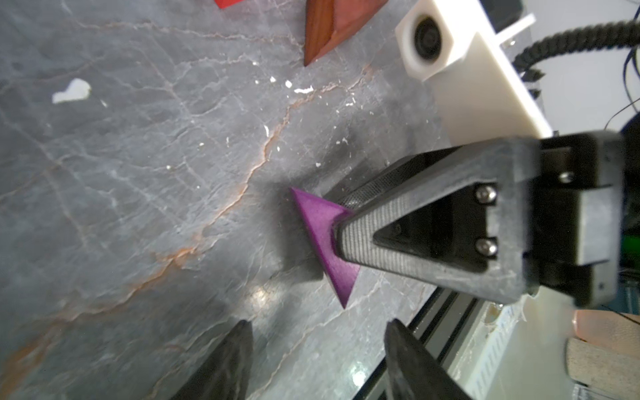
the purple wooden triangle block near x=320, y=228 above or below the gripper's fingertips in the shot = above
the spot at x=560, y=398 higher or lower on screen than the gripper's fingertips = lower
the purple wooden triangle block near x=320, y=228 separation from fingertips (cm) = 4.0
